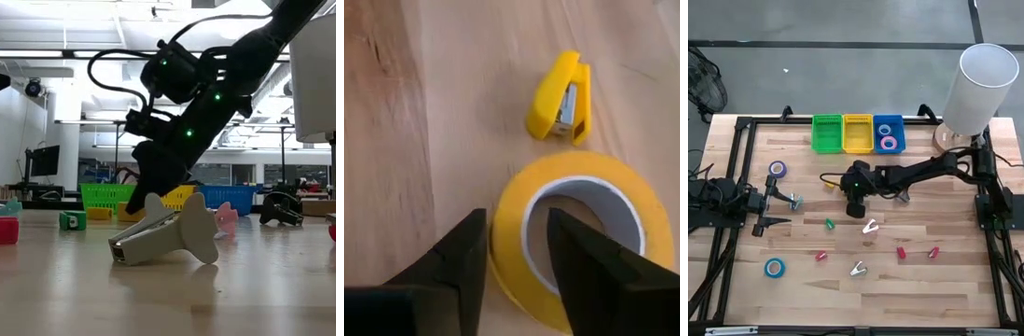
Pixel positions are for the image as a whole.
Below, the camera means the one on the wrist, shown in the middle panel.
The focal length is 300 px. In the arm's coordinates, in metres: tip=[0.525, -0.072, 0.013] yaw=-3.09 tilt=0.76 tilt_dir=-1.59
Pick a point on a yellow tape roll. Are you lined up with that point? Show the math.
Yellow tape roll: at (508, 226)
Going straight down, the gripper lands at: (521, 219)
Error right in the picture ≈ -0.006 m
Error up in the picture ≈ -0.005 m
Picture right, in the arm's axes = (cos(yaw), sin(yaw)) = (cos(-3.09), sin(-3.09)) = (-0.999, -0.052)
Picture up, in the arm's axes = (-sin(yaw), cos(yaw)) = (0.052, -0.999)
Move = error right · picture right + error up · picture up = -0.006 · (-0.999, -0.052) + (-0.005) · (0.052, -0.999) = (0.006, 0.005) m
Target = tip + move = (0.525, -0.072) + (0.006, 0.005) = (0.531, -0.067) m
Length of the move = √(0.006² + 0.005²) = 0.008 m
Lined up (within 0.02 m)? 0.008 < 0.02, so yes
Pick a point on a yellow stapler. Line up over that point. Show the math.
Yellow stapler: at (563, 96)
Going straight down, the gripper lands at: (521, 219)
Error right in the picture ≈ 0.020 m
Error up in the picture ≈ 0.054 m
Picture right, in the arm's axes = (cos(yaw), sin(yaw)) = (cos(-3.09), sin(-3.09)) = (-0.999, -0.052)
Picture up, in the arm's axes = (-sin(yaw), cos(yaw)) = (0.052, -0.999)
Move = error right · picture right + error up · picture up = 0.020 · (-0.999, -0.052) + 0.054 · (0.052, -0.999) = (-0.017, -0.055) m
Target = tip + move = (0.525, -0.072) + (-0.017, -0.055) = (0.508, -0.127) m
Length of the move = √((-0.017)² + (-0.055)²) = 0.058 m
Lined up before moving (within 0.02 m)? 0.058 ≥ 0.02, so no
